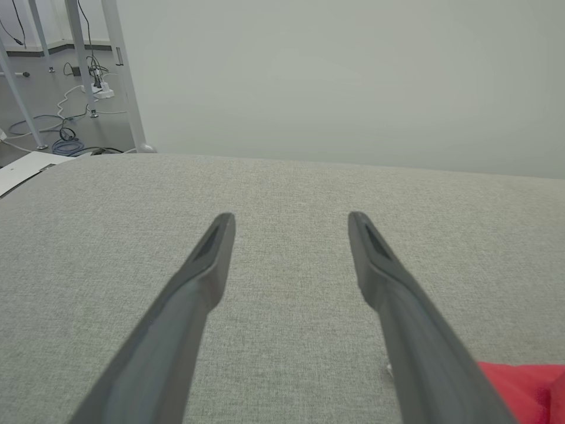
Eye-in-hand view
Quick one: depth of point x=448, y=268 (centimetres)? -> I'd say 26.9 cm.
Next, the distance between point x=110, y=93 and point x=448, y=268. I need it in centimetres. -> It's about 200.3 cm.
Length of the straight line joining point x=162, y=237 and point x=279, y=17 (centimetres)? -> About 45.4 cm.
How far back from the lens is point x=212, y=293 (centimetres)? -> That's 8.0 cm.
Of point x=467, y=305 and point x=162, y=237, which is a longer way from the camera? -> The more distant is point x=162, y=237.
Which has more distance from the camera: point x=279, y=17 or point x=110, y=93? -> Point x=110, y=93.
Estimate the distance between the camera and point x=369, y=58. I need it in centimetres. -> Maybe 54.1 cm.
